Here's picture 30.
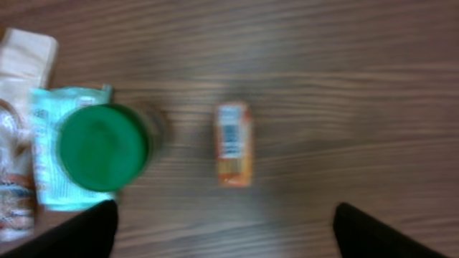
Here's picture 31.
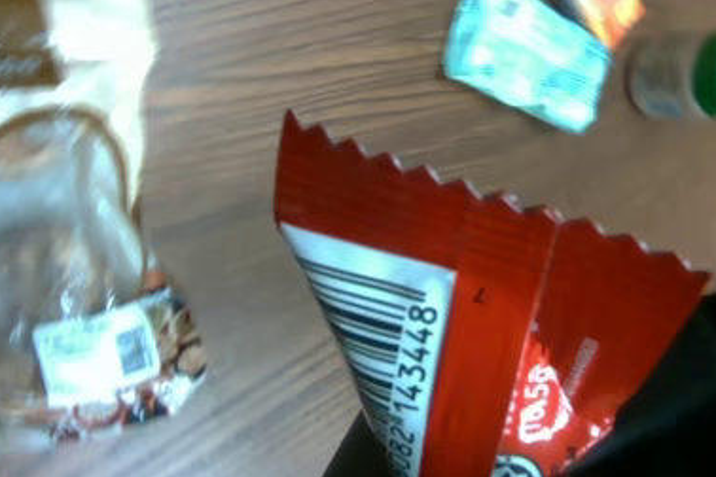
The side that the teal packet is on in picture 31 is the right.
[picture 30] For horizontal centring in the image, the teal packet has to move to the right.
